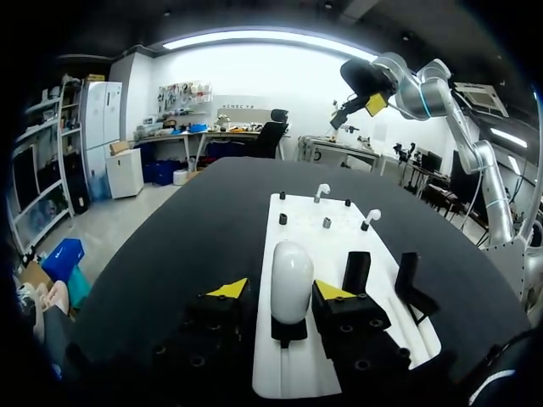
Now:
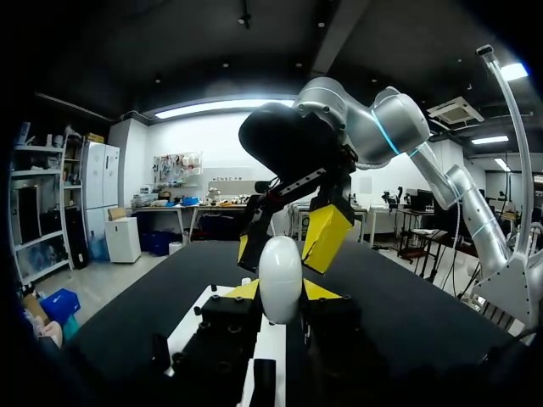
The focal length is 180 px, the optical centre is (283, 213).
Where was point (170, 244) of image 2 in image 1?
[175, 172]
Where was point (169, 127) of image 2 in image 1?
[177, 57]
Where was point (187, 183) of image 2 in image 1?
[194, 111]
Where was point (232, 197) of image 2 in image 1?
[242, 125]
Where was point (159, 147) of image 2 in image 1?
[166, 77]
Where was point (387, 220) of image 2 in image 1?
[395, 170]
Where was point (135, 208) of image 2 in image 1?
[138, 139]
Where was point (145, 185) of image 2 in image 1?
[149, 115]
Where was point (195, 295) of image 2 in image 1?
[260, 204]
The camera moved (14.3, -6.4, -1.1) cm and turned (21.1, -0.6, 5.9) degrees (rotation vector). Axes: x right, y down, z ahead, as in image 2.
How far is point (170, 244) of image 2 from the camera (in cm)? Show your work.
Match in image 1: (175, 172)
Lens distortion: too large to triangulate
Estimated depth ~ 226.8 cm
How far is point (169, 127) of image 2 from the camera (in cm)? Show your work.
Match in image 1: (177, 57)
Lens distortion: too large to triangulate
Estimated depth ~ 281.1 cm
